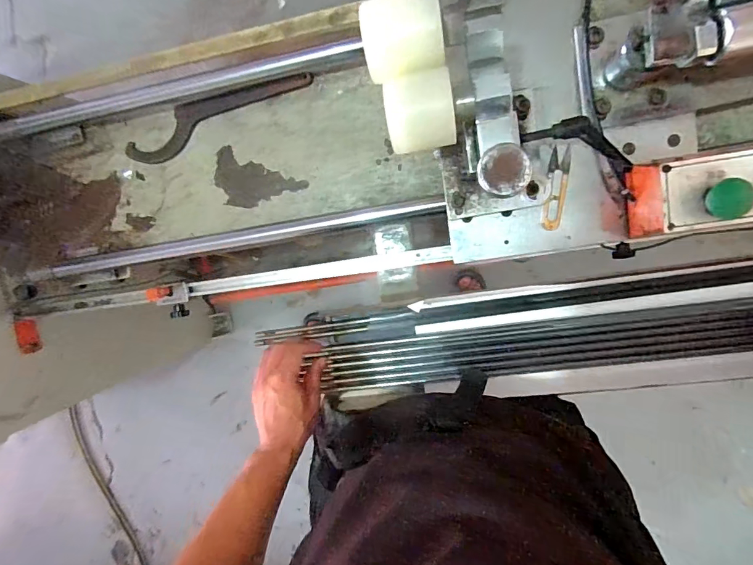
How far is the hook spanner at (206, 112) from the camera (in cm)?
67.4
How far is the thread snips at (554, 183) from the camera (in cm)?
53.7
